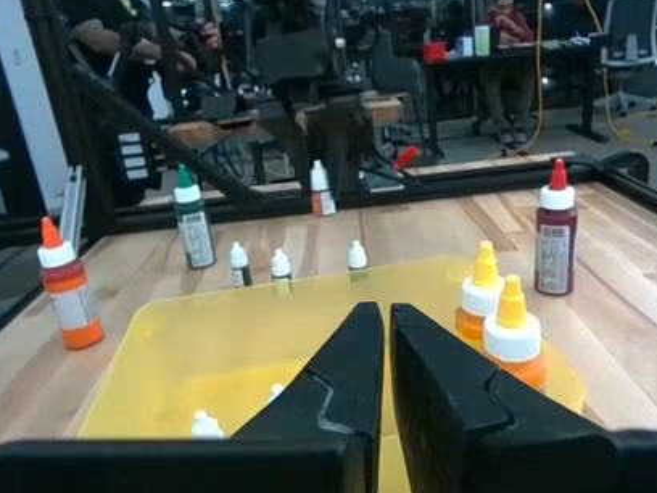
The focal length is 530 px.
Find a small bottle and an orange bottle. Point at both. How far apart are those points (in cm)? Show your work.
Small bottle: at (65, 279), depth ≈ 44.4 cm
Orange bottle: at (512, 324), depth ≈ 25.4 cm
Gap across the image ≈ 31.9 cm
Depth gap = 44.4 − 25.4 = 19.0 cm
Distance = √(gap across the image² + depth gap²) = √(31.9² + 19.0²) = 37.1 cm
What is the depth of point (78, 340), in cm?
46.4
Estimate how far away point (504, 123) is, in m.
4.48
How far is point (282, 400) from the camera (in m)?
0.07
